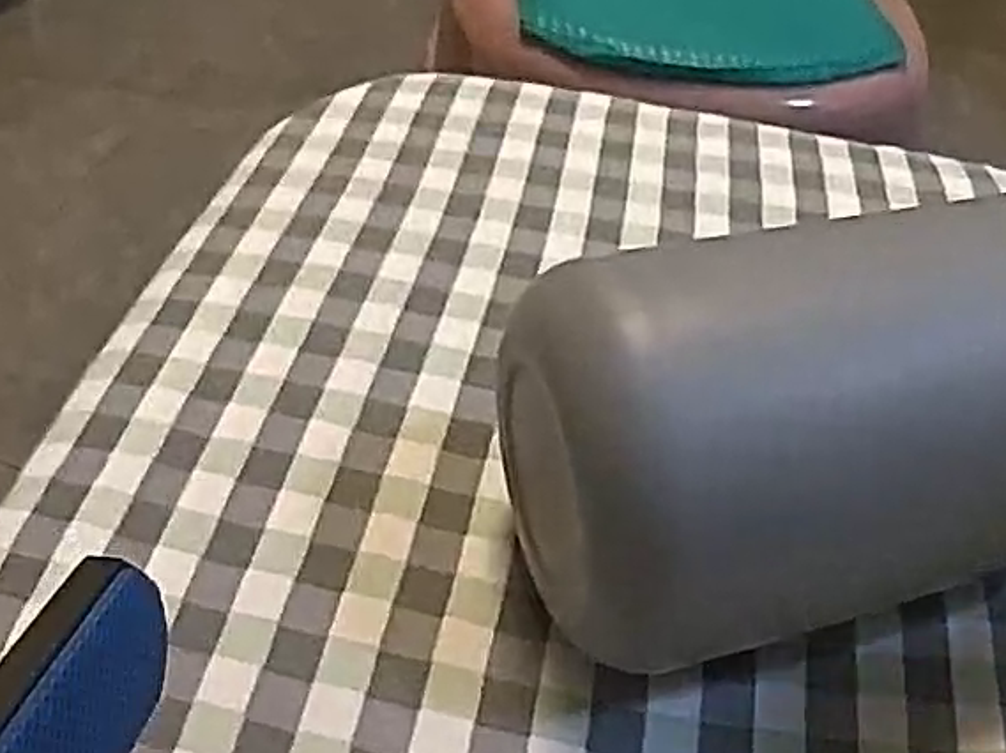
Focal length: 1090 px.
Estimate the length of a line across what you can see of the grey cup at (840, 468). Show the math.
Real size ≈ 6.6 cm
Endpoints: (795, 224), (869, 617)
Size in the image = sqrt((869 - 795)^2 + (617 - 224)^2) = 400 px
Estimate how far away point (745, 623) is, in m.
0.159
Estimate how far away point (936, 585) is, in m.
0.175
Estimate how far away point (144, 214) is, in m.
1.089
